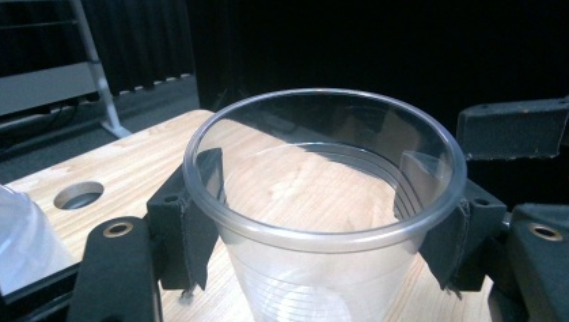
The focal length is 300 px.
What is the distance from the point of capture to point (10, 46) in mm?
1434

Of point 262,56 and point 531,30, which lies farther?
point 262,56

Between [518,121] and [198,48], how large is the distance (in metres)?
1.539

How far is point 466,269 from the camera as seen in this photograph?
0.229 ft

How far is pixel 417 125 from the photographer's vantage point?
3.40 inches

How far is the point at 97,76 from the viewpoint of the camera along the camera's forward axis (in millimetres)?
1468

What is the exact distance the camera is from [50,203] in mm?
323

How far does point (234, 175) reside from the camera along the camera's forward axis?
100 millimetres

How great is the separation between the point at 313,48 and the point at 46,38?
1.472m

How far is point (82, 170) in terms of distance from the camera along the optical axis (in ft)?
1.229

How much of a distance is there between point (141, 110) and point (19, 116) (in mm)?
644

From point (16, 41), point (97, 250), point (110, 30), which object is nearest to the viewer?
point (97, 250)

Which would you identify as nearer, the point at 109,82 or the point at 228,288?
the point at 228,288

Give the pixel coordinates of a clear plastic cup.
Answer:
(322, 203)

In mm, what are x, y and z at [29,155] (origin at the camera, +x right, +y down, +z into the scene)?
(-1268, -27, 1450)

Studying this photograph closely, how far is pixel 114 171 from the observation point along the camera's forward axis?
37.6cm

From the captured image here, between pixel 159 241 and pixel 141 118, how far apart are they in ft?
6.420

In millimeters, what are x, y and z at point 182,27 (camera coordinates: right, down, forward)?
(-794, -1039, 2291)
